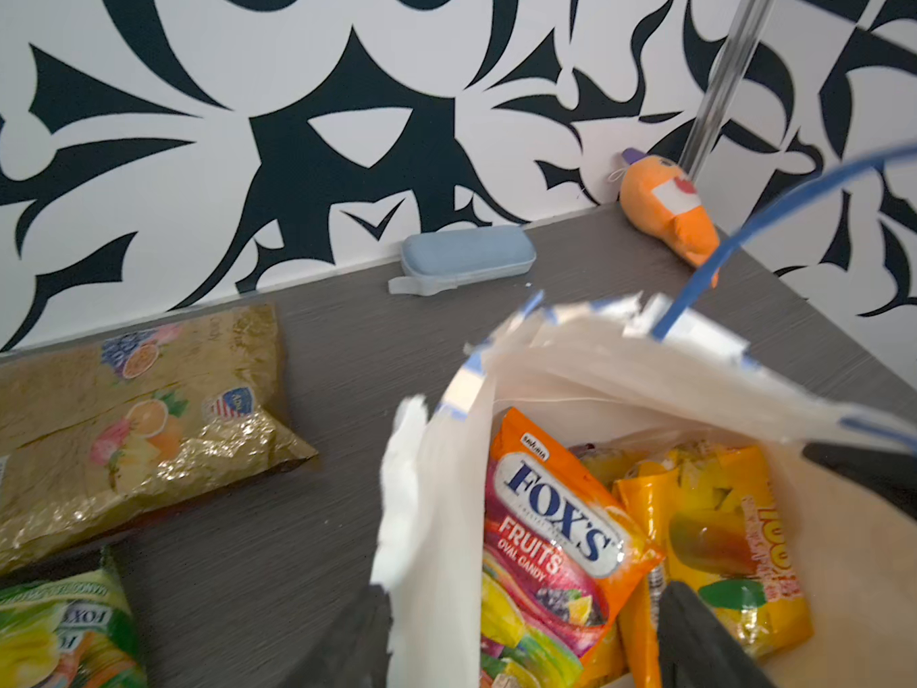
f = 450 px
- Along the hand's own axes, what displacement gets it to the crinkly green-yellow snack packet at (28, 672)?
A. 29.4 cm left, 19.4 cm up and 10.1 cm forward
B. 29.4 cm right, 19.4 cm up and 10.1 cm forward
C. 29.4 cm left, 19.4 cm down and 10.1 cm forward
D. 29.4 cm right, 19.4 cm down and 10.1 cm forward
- C. 29.4 cm left, 19.4 cm down and 10.1 cm forward
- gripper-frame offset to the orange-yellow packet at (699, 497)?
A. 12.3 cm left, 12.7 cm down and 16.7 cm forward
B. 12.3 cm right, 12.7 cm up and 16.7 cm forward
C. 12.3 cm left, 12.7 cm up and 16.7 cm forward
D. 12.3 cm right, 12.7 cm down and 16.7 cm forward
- D. 12.3 cm right, 12.7 cm down and 16.7 cm forward
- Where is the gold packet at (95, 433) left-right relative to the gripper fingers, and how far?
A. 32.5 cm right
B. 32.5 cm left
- B. 32.5 cm left
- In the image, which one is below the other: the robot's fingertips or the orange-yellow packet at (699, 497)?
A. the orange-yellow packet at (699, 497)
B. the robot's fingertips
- B. the robot's fingertips
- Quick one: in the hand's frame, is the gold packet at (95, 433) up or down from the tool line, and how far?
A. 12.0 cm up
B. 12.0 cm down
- B. 12.0 cm down
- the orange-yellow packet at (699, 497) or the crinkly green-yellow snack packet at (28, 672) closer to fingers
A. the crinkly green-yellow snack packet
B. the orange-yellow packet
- B. the orange-yellow packet
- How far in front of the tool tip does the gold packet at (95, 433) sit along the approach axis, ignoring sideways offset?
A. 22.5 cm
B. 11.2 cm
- A. 22.5 cm
